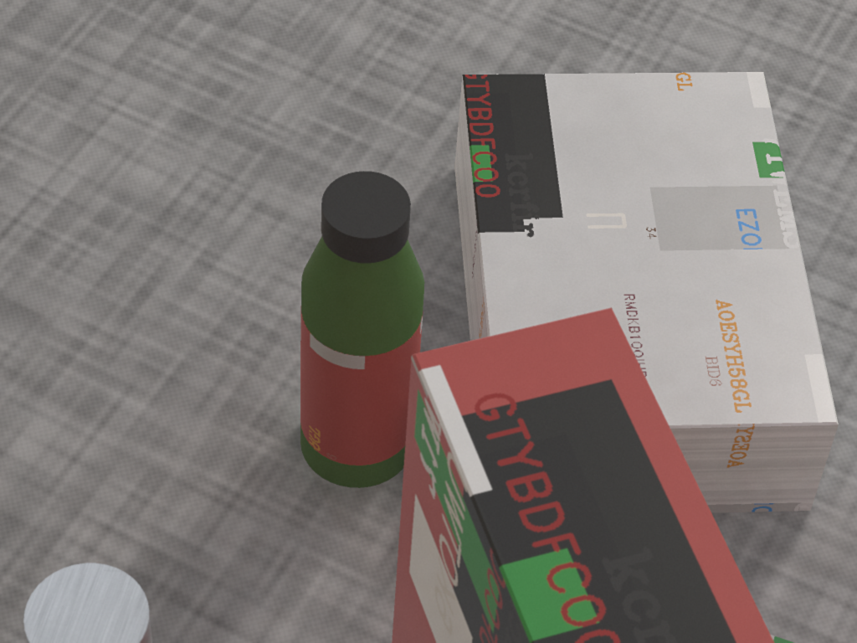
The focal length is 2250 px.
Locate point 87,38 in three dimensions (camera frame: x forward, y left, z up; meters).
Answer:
(0.988, 0.150, 0.124)

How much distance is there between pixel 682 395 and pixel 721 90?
156 millimetres

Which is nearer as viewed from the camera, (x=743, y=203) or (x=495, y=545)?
(x=495, y=545)

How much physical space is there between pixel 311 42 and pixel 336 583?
0.280 meters

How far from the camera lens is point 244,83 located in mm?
976

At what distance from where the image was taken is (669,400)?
0.808 m

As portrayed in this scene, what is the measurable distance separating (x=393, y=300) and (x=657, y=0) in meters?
0.310

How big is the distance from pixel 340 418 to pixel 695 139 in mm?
190

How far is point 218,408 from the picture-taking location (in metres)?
0.867

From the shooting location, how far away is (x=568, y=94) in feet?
2.957

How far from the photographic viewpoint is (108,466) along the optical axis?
2.781 ft

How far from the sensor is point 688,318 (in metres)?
0.832

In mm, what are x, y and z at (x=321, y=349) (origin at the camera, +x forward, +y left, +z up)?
(788, 37, -10)

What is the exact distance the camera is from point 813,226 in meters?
0.940

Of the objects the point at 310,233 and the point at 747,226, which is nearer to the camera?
the point at 747,226

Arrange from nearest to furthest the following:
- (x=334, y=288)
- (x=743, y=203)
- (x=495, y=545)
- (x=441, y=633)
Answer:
1. (x=495, y=545)
2. (x=441, y=633)
3. (x=334, y=288)
4. (x=743, y=203)

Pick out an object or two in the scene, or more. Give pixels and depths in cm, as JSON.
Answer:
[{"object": "bottle", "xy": [359, 332], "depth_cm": 77.3}]

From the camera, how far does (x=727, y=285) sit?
0.843m
